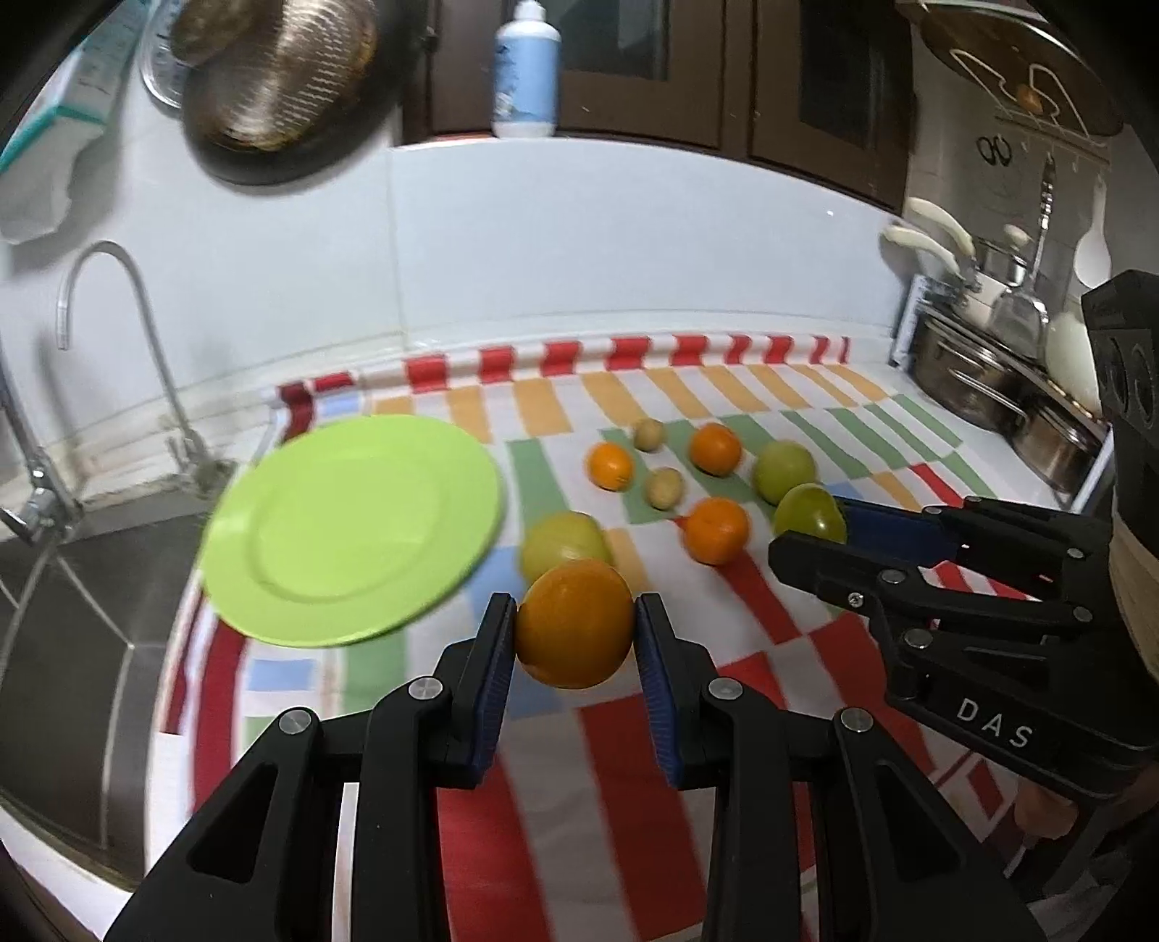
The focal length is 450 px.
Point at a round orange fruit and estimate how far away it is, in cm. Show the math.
Pixel: (714, 449)
Endpoints: (693, 434), (737, 464)
Apparent size = √((737 − 693)² + (464 − 434)²) = 53 px
True size ≈ 4.0 cm
Distance from the camera = focal length × true size / apparent size = 450 × 4.0 / 53 = 34.0 cm
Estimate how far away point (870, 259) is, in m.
0.474
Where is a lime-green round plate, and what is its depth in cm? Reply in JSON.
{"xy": [356, 524], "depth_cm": 27.5}
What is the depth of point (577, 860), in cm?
13.6
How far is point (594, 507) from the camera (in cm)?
30.1
